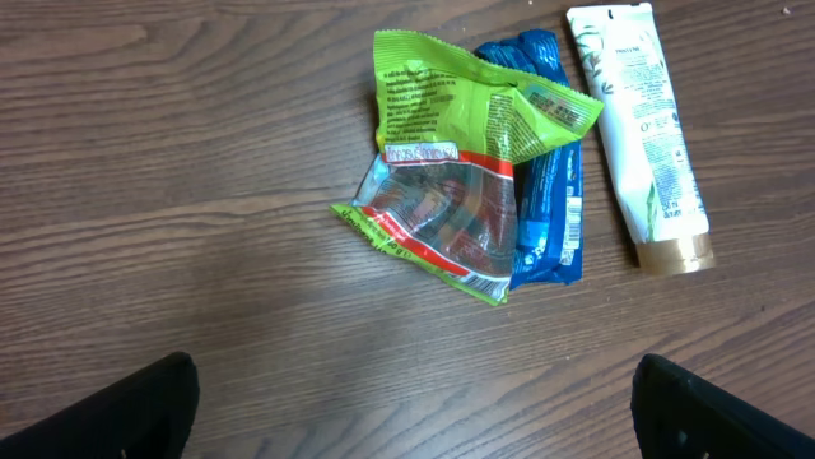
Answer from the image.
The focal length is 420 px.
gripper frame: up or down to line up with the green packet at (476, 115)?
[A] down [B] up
B
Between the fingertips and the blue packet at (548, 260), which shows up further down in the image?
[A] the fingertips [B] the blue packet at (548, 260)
A
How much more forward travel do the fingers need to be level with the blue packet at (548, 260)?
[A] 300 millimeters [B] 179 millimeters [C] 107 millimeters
B
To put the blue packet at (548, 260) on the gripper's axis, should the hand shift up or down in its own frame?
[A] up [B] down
B
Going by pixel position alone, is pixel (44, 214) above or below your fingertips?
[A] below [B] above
B
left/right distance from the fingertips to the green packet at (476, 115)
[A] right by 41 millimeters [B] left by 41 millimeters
A
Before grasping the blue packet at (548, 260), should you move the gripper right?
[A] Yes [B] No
A
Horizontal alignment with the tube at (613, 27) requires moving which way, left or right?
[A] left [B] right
B
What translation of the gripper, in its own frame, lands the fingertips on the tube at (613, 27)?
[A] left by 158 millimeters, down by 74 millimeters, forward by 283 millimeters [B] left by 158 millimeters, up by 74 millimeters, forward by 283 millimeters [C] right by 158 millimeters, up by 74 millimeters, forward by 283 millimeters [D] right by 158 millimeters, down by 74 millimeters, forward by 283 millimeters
C
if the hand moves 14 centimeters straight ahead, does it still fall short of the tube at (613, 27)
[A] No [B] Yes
B
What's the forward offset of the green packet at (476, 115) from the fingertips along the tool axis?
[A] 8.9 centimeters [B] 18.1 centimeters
B
